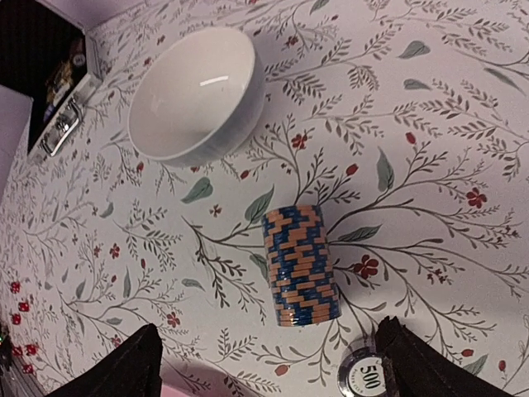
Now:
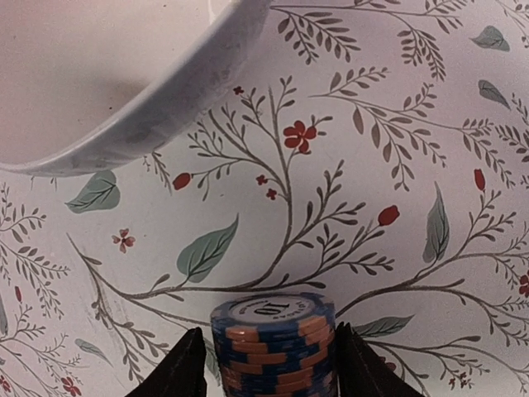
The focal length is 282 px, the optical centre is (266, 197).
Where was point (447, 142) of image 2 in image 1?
[383, 123]
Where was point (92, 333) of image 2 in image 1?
[194, 272]
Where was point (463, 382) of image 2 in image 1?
[441, 278]
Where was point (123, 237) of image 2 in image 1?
[215, 209]
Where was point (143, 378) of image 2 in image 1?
[224, 294]
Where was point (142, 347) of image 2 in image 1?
[225, 271]
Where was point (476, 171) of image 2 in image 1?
[407, 134]
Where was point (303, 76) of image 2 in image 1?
[298, 111]
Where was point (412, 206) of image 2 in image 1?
[365, 162]
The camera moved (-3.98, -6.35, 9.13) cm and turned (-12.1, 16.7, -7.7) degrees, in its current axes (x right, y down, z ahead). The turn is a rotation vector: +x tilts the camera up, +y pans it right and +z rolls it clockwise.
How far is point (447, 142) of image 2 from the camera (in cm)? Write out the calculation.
Match in image 1: (383, 123)
Lens distortion: too large to triangulate
Depth by eye ≈ 10.5 cm
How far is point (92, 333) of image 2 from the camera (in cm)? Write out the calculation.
Match in image 1: (194, 272)
Lens distortion: too large to triangulate
Depth by eye ≈ 11.0 cm
